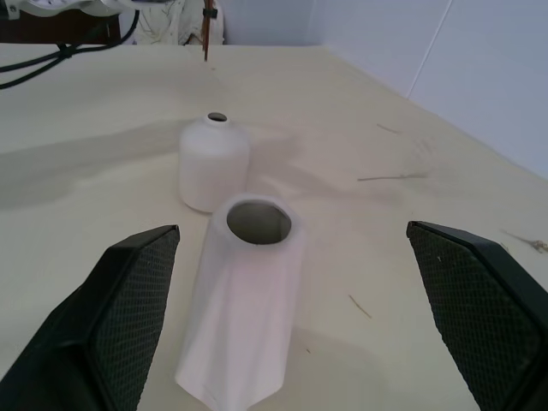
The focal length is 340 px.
<question>Say how much deeper the point at [169, 214] sits than the point at [121, 276].
Options: 0.289 metres | 0.086 metres | 0.047 metres | 0.158 metres</question>
<answer>0.289 metres</answer>
<question>Depth-wise, which is further back, the point at [145, 309] or the point at [445, 50]?
Options: the point at [445, 50] | the point at [145, 309]</question>
<answer>the point at [445, 50]</answer>
<question>Tell me how far into the scene the point at [489, 333] sits, measured from the camera.
Options: 0.130 metres | 0.067 metres</question>
<answer>0.067 metres</answer>
<question>Camera-to-point at [519, 364] range?
Options: 0.130 metres | 0.279 metres | 0.060 metres | 0.603 metres</question>
<answer>0.060 metres</answer>
<question>How far is the point at [519, 364] located from the point at [169, 214]?
Options: 0.334 metres | 0.487 metres | 0.709 metres</question>
<answer>0.334 metres</answer>
<question>Quick one: depth of the point at [183, 151]?
Options: 0.481 metres | 0.331 metres | 0.228 metres | 0.699 metres</question>
<answer>0.331 metres</answer>
<question>I'm wondering how far the point at [145, 309] is from the point at [121, 276].
Options: 0.045 metres | 0.024 metres | 0.013 metres</question>
<answer>0.013 metres</answer>
